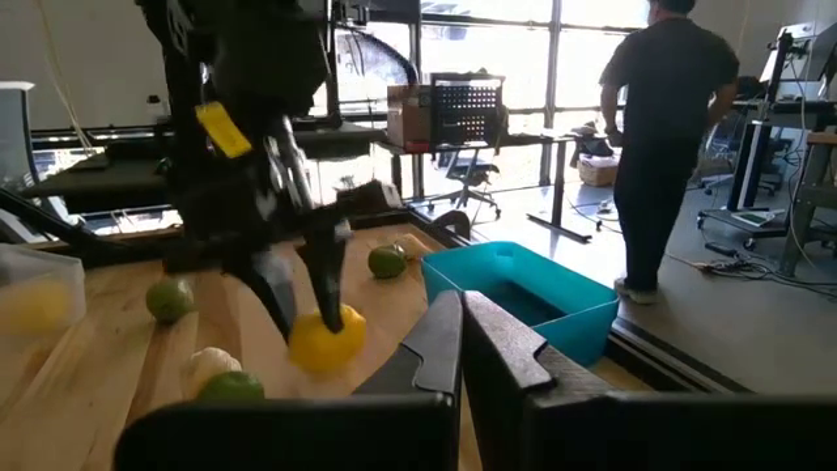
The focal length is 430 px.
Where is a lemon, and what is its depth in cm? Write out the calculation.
Position in the image: (328, 342)
Opposite edges: (290, 339), (364, 339)
Apparent size = 364 - 290 = 74 px
Physical size ≈ 5.6 cm
Distance = focal length · physical size / apparent size = 430 · 5.6 / 74 = 32.5 cm
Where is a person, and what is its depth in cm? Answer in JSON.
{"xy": [667, 145], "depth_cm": 188.2}
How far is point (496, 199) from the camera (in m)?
4.013
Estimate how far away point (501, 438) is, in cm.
7.1
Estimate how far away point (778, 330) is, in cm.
199.4
